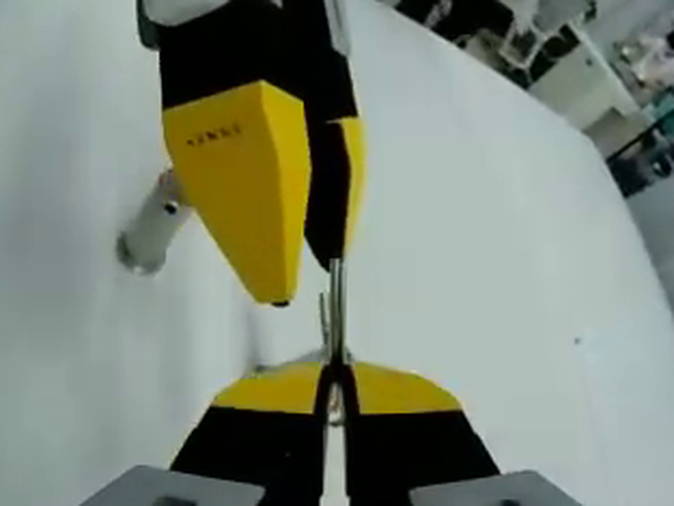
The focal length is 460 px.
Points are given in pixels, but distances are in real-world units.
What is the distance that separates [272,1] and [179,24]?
0.072ft

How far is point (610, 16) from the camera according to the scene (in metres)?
4.338

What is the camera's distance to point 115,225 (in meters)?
0.213

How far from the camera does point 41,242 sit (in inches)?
7.24

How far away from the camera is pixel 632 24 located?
4189mm

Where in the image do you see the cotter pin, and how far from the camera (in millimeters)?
[337,304], 134 millimeters

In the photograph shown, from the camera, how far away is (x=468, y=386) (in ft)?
1.049

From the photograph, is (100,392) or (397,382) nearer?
(397,382)

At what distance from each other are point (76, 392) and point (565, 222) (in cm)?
61.4

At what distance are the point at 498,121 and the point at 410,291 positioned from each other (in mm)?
397

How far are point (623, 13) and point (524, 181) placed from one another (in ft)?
18.447

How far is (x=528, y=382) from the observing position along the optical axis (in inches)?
14.53

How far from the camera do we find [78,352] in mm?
177

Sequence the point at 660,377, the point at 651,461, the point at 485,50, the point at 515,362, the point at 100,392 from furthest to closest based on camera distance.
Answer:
the point at 485,50
the point at 660,377
the point at 651,461
the point at 515,362
the point at 100,392

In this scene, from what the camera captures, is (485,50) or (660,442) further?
(485,50)

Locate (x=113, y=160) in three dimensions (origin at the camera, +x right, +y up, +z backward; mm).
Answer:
(-123, 47, -226)

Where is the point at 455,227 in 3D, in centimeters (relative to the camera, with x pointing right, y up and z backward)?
(10.7, 2.1, -40.4)

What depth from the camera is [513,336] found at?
0.384 metres
